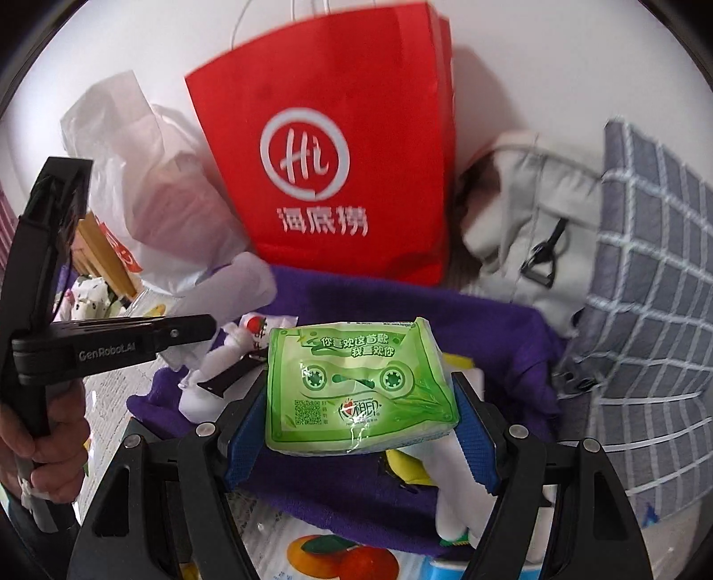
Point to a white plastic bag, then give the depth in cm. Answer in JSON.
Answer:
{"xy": [147, 188], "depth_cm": 21.2}

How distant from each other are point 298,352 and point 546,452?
0.324 feet

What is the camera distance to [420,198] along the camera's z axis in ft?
0.662

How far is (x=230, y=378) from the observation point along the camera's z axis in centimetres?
19.8

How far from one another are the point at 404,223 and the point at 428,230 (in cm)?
2.1

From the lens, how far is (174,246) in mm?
263

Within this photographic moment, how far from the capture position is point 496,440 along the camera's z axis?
6.8cm

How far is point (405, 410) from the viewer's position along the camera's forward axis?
9.3 centimetres

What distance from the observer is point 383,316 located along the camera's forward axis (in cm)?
26.1

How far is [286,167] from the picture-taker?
212mm

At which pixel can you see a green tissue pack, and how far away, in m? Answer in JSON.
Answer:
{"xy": [357, 384], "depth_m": 0.100}

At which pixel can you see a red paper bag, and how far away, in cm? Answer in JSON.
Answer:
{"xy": [330, 147], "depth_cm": 18.7}

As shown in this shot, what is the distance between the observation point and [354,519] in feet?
0.428

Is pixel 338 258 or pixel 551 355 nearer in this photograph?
pixel 551 355

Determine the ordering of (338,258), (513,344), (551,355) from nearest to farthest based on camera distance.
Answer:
(551,355)
(513,344)
(338,258)

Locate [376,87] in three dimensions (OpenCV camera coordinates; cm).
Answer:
(1.0, -14.6, 14.3)

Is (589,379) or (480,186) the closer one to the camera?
(589,379)

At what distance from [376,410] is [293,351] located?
0.134 feet

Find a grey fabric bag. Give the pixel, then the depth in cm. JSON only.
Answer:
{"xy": [535, 223], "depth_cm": 19.0}

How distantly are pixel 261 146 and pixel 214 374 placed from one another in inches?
7.79

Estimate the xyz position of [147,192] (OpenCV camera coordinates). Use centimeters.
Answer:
(-23.6, -12.2, 21.4)
